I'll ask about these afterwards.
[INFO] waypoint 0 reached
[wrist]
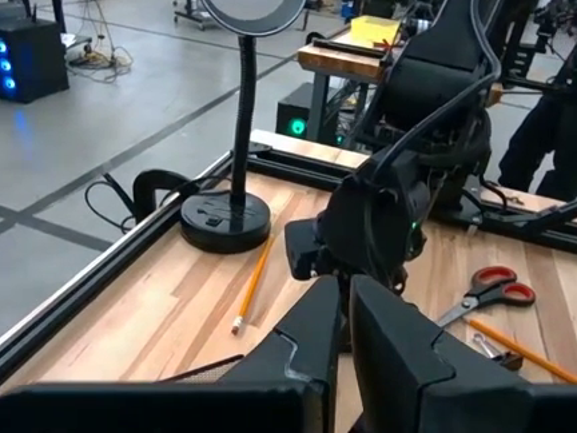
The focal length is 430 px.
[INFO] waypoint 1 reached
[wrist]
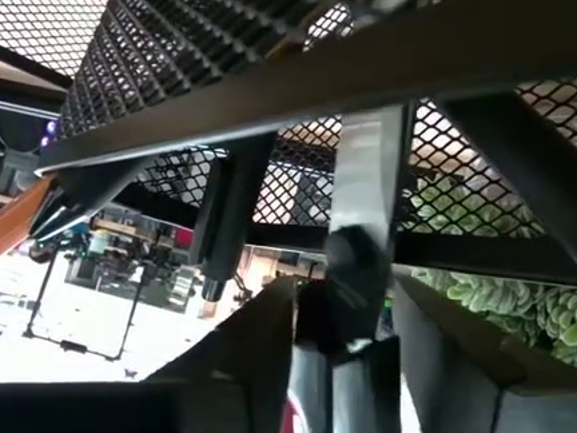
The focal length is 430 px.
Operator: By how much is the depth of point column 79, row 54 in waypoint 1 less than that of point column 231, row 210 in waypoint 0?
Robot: 33.5 centimeters
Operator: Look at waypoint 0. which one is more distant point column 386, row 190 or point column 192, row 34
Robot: Point column 192, row 34
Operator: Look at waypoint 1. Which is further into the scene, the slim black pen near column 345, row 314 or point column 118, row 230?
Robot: Point column 118, row 230
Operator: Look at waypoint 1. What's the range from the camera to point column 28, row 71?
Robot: 34.4 centimeters
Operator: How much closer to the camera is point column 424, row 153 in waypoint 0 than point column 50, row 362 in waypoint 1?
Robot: 364.5 centimeters
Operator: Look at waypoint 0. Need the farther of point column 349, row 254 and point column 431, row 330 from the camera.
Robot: Point column 349, row 254
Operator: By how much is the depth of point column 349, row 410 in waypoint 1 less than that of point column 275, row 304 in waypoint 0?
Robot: 42.5 centimeters
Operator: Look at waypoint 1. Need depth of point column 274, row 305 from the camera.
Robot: 8.5 centimeters
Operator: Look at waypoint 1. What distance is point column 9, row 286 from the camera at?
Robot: 393.5 centimeters
